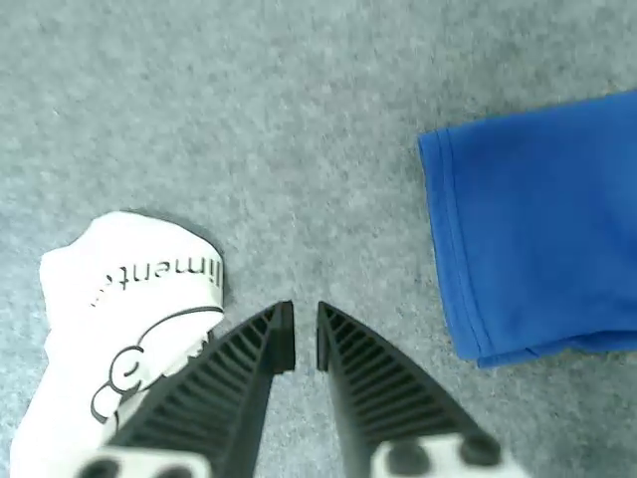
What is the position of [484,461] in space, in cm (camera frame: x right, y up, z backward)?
(2.7, -3.5, -7.2)

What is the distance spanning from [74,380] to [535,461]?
0.279 m

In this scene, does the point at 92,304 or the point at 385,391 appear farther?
the point at 92,304

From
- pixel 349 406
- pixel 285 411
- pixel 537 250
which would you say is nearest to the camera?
pixel 349 406

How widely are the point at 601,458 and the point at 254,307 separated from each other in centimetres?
23.0

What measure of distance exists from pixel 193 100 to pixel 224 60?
3.7cm

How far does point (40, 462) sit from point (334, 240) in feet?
0.708

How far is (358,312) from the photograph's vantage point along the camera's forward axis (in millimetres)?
296

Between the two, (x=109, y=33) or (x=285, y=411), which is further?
(x=109, y=33)

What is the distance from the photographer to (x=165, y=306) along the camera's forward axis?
0.289 metres

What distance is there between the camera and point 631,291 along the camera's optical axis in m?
0.258

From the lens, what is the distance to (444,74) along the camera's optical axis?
0.299 meters

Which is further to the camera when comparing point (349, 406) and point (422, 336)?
point (422, 336)

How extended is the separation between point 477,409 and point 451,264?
90mm

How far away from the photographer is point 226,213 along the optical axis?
0.321 meters

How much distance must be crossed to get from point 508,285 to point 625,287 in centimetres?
6.4

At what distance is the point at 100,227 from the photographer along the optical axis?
0.324 metres

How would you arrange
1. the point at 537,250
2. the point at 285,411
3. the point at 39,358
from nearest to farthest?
1. the point at 537,250
2. the point at 285,411
3. the point at 39,358

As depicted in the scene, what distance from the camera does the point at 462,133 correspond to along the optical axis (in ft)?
0.927

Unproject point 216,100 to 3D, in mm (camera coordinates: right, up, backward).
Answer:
(-74, 103, -331)

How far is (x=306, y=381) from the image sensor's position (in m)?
0.299

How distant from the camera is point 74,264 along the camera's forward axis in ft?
1.035

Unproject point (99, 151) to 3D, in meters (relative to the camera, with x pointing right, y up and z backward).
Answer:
(-0.168, 0.068, -0.348)
